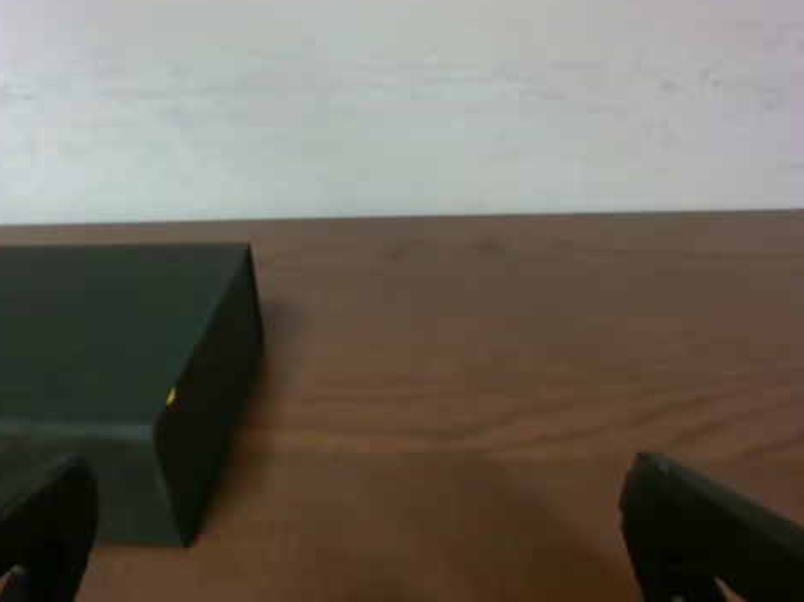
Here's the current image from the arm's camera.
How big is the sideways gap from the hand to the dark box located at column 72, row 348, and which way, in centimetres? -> left 15 cm
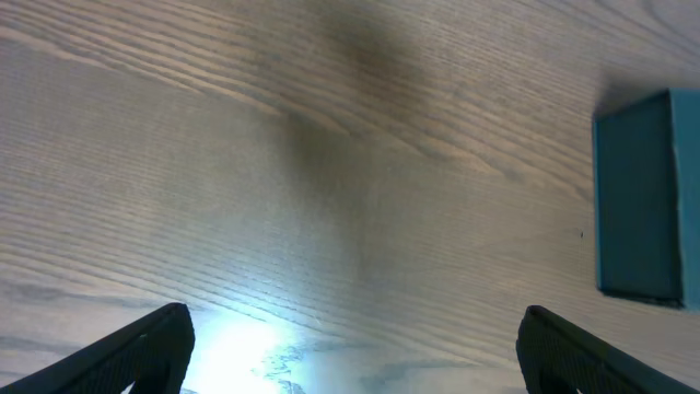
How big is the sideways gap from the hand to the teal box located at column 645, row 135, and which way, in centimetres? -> right 26 cm
